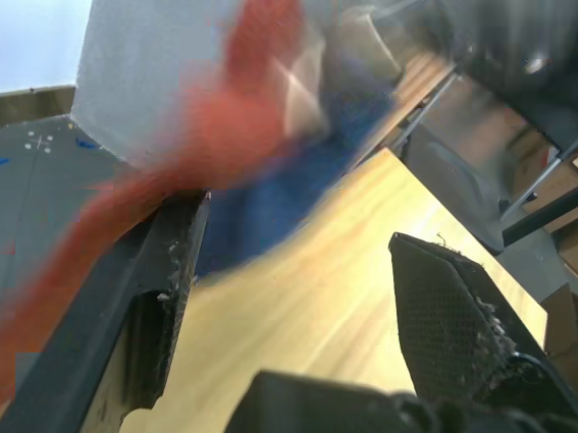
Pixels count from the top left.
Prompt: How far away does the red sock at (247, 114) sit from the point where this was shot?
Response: 7.8 cm

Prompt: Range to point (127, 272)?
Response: 6.1 cm

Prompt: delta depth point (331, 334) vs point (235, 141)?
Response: 22.3 cm

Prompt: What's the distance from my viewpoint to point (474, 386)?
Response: 6.5 cm

